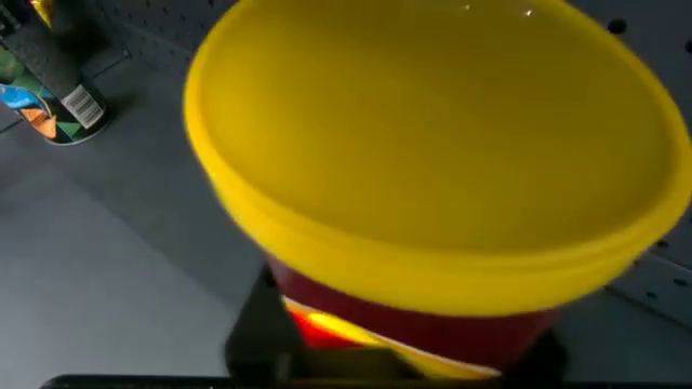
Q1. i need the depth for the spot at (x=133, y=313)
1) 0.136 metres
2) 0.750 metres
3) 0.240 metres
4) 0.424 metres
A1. 3

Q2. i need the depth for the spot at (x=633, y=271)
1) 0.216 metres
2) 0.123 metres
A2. 1

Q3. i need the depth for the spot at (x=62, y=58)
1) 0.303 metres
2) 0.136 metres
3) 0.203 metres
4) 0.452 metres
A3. 1

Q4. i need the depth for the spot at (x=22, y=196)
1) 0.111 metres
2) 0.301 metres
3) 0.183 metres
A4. 2

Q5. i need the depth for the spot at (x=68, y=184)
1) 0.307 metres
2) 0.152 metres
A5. 1

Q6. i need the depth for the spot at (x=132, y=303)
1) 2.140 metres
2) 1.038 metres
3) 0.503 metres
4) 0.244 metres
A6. 4

